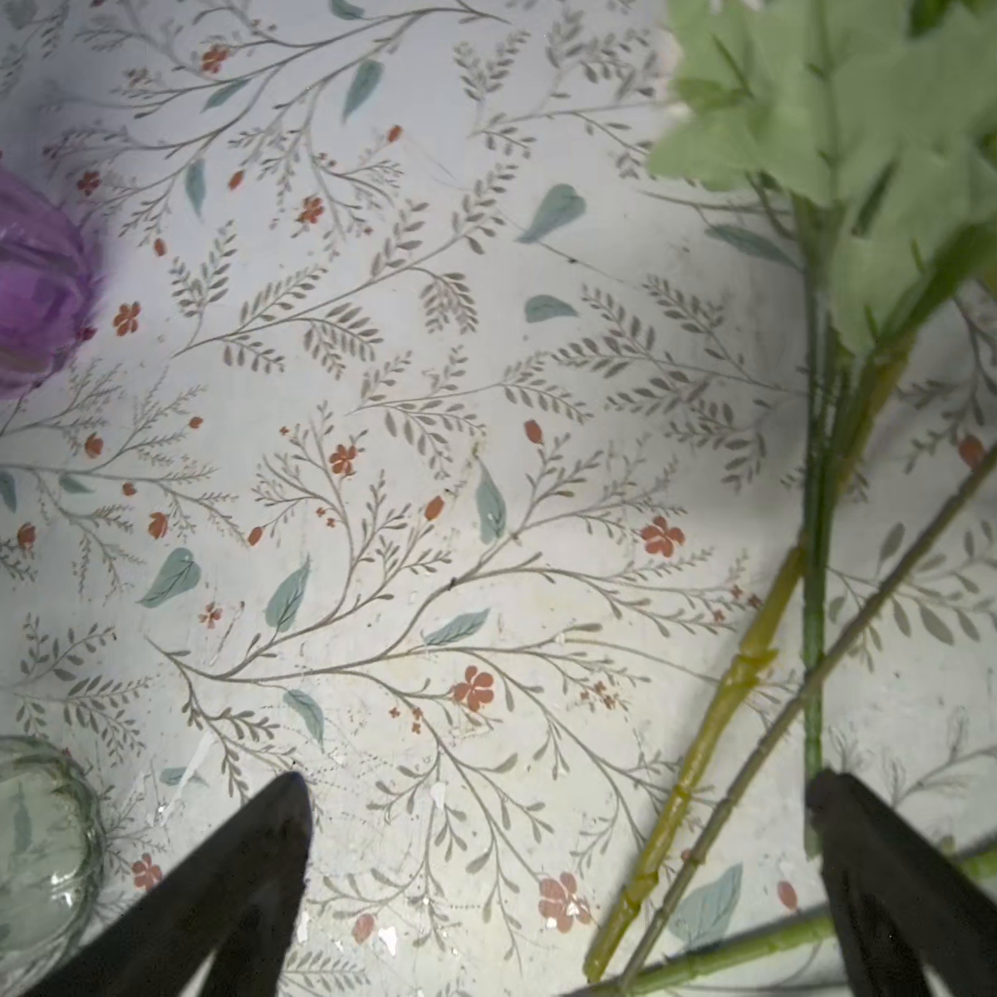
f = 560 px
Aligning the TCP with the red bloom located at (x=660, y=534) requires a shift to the right.
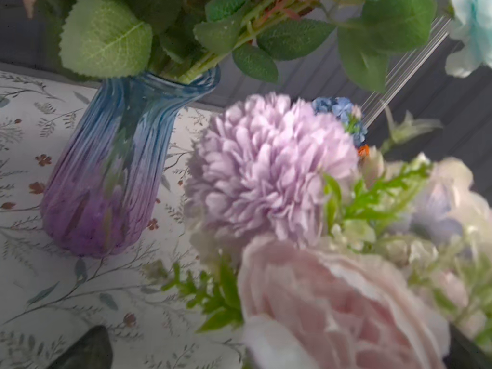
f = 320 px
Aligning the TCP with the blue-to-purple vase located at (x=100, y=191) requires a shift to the left.
